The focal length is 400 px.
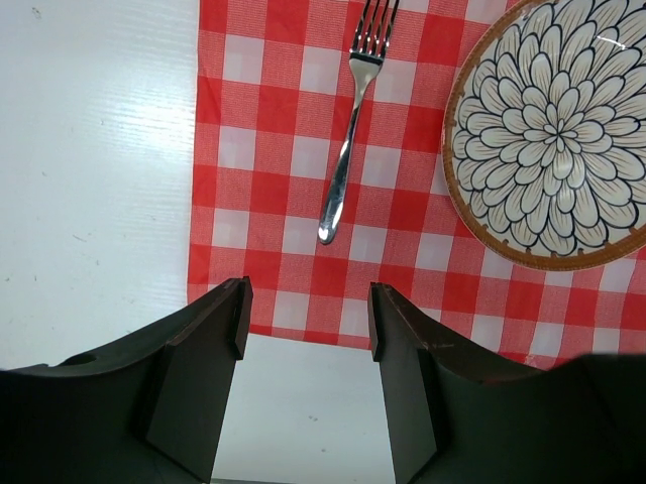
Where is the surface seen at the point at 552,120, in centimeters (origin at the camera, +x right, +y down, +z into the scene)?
(17.8, -9.7, 30.4)

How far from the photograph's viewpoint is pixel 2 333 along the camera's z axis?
35.2 centimetres

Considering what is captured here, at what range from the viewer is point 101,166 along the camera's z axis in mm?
314

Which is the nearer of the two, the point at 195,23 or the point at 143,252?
the point at 195,23

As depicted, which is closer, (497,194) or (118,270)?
(497,194)

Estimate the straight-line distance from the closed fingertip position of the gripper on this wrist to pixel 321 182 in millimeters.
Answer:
183

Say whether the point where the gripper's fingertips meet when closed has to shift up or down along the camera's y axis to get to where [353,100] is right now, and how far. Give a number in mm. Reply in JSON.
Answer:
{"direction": "up", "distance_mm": 128}

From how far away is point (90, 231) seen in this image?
32.9 centimetres

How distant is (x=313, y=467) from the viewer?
404 mm

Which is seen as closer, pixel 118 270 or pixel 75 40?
pixel 75 40

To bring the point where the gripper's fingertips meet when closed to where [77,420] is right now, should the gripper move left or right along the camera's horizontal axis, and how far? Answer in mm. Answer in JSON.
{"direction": "left", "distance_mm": 28}

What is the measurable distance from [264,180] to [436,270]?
6.38 inches

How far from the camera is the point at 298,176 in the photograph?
1.043ft

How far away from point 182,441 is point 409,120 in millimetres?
277

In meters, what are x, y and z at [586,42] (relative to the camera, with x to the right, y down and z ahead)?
(0.193, -0.149, 0.288)

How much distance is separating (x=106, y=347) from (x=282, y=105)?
253mm

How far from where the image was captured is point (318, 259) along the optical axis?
33.4 cm

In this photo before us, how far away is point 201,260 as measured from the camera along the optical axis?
1.069 ft

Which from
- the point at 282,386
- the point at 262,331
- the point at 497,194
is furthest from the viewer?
the point at 282,386

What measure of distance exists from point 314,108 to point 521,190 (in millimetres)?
178

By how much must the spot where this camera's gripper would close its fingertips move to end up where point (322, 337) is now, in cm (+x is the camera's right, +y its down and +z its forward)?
(0.5, 6.2, 19.2)

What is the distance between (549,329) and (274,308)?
24.2cm

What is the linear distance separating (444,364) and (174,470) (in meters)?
0.063

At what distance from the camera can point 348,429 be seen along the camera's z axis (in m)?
0.392

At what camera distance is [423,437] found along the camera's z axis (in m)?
0.076

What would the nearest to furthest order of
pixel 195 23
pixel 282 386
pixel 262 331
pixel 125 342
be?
pixel 125 342 < pixel 195 23 < pixel 262 331 < pixel 282 386

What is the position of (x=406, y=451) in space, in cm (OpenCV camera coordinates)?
(2.0, 4.9, 9.3)
